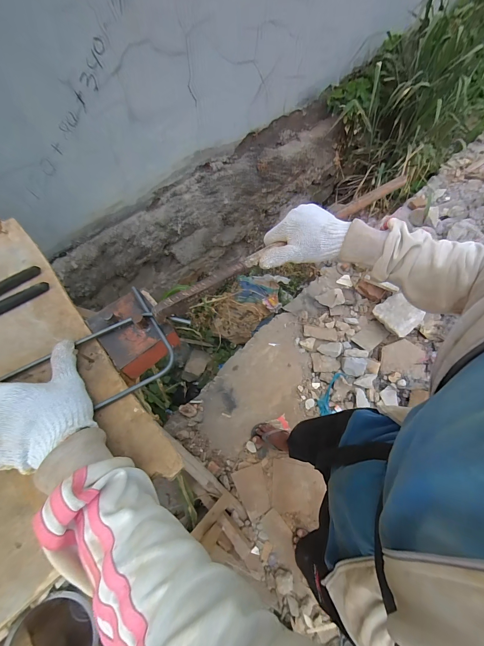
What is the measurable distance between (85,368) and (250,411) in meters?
1.028

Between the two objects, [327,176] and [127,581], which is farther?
[327,176]

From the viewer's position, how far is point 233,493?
115.7 centimetres

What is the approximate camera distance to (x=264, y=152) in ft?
5.479

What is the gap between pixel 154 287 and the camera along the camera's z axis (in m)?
1.660

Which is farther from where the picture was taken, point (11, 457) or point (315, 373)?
point (315, 373)

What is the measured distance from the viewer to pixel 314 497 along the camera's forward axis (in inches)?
45.90

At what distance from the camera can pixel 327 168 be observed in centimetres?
212.4

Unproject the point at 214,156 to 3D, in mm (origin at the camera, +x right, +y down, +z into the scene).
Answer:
(-144, -877, 1469)

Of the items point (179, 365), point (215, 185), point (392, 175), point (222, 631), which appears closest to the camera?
point (222, 631)

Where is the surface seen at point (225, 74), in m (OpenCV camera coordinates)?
(-0.074, -1.101, 1.239)

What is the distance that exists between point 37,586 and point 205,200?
5.144ft

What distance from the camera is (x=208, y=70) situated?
1174 millimetres

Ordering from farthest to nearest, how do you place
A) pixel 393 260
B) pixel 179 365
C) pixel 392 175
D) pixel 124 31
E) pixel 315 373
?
pixel 392 175, pixel 179 365, pixel 315 373, pixel 124 31, pixel 393 260

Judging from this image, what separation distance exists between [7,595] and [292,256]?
1.646 feet

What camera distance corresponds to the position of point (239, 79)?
1.307 meters

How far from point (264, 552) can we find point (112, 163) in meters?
1.647

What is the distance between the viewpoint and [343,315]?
4.994ft

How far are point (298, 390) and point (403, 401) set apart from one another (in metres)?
0.478

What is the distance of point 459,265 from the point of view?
1.214 ft

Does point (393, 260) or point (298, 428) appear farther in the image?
point (298, 428)

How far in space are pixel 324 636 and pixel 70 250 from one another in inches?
69.04

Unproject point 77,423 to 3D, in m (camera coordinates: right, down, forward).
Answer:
(-0.178, 0.108, 0.300)
